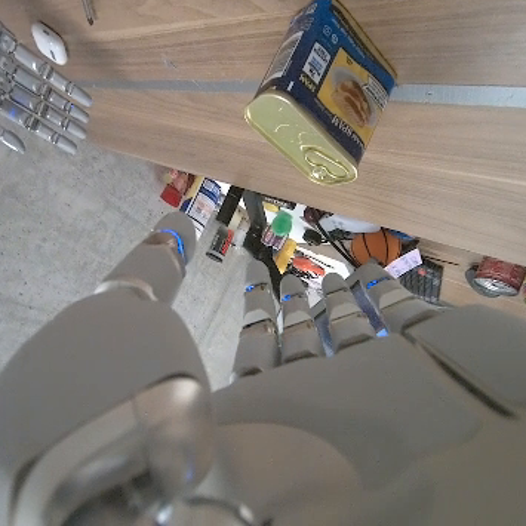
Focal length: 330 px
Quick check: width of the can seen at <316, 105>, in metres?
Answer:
approx. 0.092 metres
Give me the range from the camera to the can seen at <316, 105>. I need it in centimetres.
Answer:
approx. 23.6 centimetres
